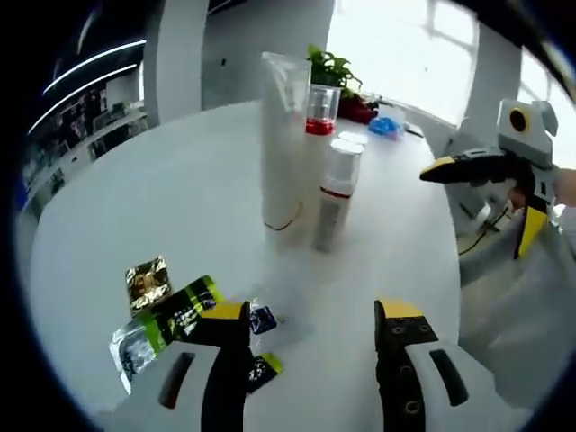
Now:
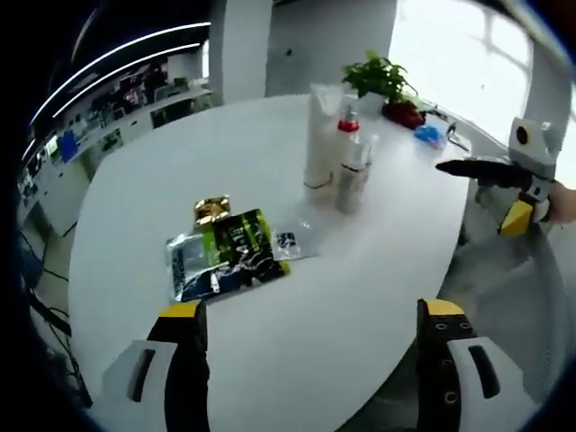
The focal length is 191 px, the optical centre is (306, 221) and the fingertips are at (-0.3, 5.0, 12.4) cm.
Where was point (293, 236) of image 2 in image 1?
[268, 310]
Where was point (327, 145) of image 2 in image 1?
[293, 162]
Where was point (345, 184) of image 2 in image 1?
[327, 217]
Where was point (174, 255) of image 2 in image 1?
[122, 360]
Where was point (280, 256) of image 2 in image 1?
[260, 348]
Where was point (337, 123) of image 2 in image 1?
[304, 126]
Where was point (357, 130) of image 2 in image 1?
[332, 131]
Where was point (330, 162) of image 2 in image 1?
[301, 187]
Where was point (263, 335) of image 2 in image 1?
out of view
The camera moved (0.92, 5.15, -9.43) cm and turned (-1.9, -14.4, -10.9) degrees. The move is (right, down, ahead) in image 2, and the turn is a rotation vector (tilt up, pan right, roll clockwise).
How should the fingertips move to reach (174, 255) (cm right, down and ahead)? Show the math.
Match in image 1: (122, 360)
Lens distortion: too large to triangulate
Estimated depth ≈ 21.7 cm
Right of the camera ≈ -18.5 cm
Down from the camera ≈ 4.7 cm
From the fingertips = (right, down, depth) − fingertips = (-18.5, 4.7, 21.7) − (-0.3, 5.0, 12.4) = (-18.2, -0.3, 9.3) cm
Between the fingers? no
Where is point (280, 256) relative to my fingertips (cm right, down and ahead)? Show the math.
Match in image 1: (260, 348)
Lens distortion: too large to triangulate
Estimated depth ≈ 23.7 cm
Right of the camera = (x − centre x) × depth ÷ focal length = (280 − 306) × 23.7 ÷ 191 = -3.2 cm
Down from the camera = (y − centre y) × depth ÷ focal length = (256 − 221) × 23.7 ÷ 191 = 4.3 cm
From the fingertips = (right, down, depth) − fingertips = (-3.2, 4.3, 23.7) − (-0.3, 5.0, 12.4) = (-2.9, -0.7, 11.3) cm
Between the fingers? no
